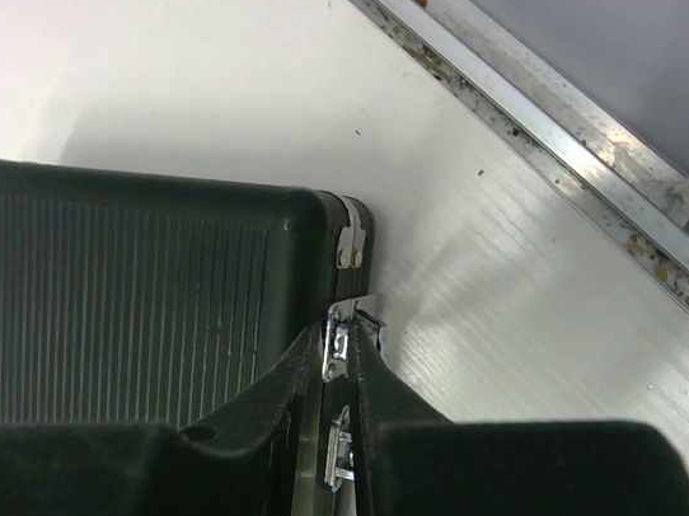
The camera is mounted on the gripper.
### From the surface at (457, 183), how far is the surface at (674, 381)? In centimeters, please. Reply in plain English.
In the real scene, the surface at (457, 183) and the surface at (674, 381) are separated by 10.5cm, point to point.

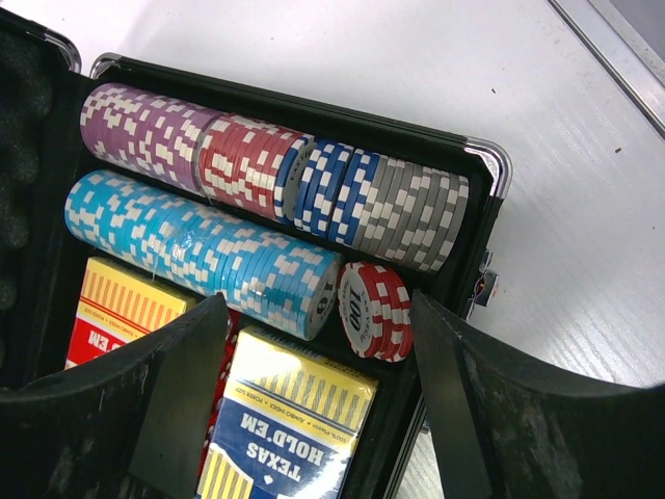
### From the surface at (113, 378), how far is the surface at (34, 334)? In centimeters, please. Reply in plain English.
In the real scene, the surface at (113, 378) and the surface at (34, 334) are separated by 18.6cm, point to point.

